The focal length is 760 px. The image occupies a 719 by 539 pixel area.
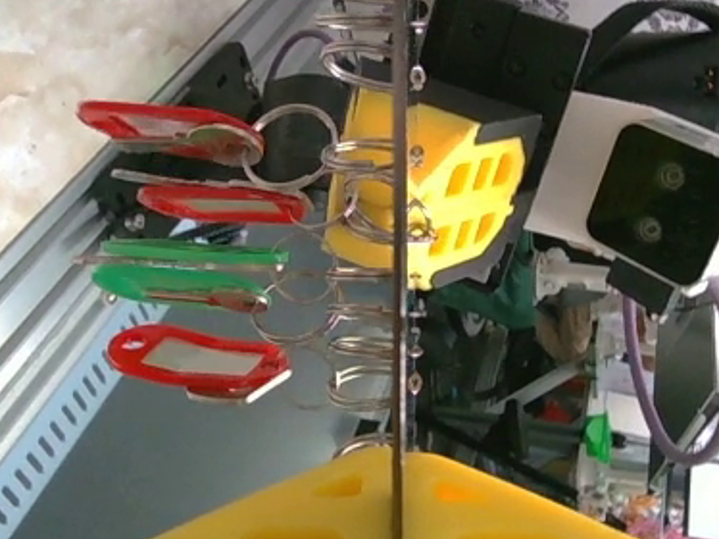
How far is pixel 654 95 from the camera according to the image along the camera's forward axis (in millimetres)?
290

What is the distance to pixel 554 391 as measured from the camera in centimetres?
372.2

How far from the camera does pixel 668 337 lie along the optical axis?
955 mm

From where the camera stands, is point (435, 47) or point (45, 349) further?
point (45, 349)

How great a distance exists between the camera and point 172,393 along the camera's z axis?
0.577 m

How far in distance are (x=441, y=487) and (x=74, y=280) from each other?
43.3 centimetres

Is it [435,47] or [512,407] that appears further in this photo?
[512,407]

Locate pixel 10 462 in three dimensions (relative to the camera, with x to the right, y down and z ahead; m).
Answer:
(-0.196, 0.108, 0.441)

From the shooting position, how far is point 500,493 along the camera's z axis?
8.0 centimetres

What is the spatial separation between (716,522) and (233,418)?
3511 millimetres

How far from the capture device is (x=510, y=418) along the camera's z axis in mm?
3008

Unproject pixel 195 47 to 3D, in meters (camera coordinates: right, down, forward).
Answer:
(-0.124, -0.168, 0.566)

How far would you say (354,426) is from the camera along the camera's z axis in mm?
919

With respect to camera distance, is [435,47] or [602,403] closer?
[435,47]

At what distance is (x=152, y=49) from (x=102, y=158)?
0.091 meters

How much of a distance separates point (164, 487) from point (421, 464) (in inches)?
20.91

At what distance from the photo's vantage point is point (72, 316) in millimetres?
474

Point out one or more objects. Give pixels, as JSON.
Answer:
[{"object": "keys", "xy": [185, 359]}]
